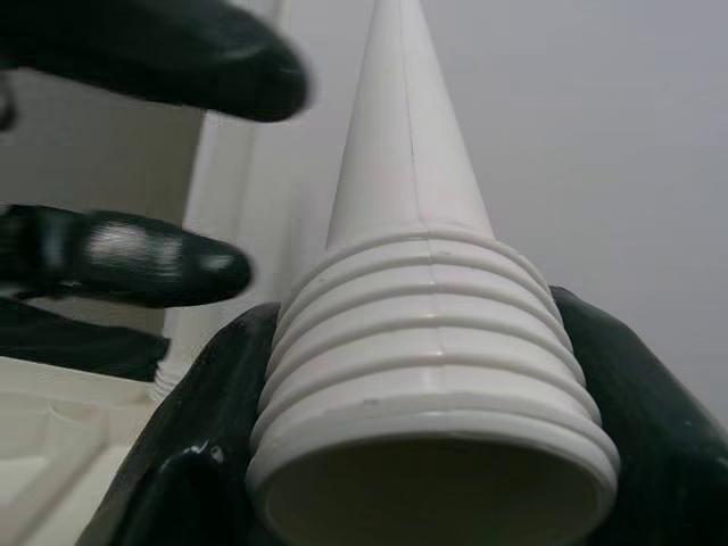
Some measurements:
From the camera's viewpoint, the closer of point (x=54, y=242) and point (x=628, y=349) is point (x=628, y=349).
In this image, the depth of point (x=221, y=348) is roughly 2.8 inches.
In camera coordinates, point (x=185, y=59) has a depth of 3.2 inches.
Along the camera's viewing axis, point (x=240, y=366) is 2.6 inches out.
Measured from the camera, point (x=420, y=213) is 2.8 inches away.
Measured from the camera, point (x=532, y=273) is 2.7 inches away.
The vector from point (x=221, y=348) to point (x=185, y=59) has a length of 2.0 inches.
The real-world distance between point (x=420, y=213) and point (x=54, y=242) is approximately 3.4 inches.
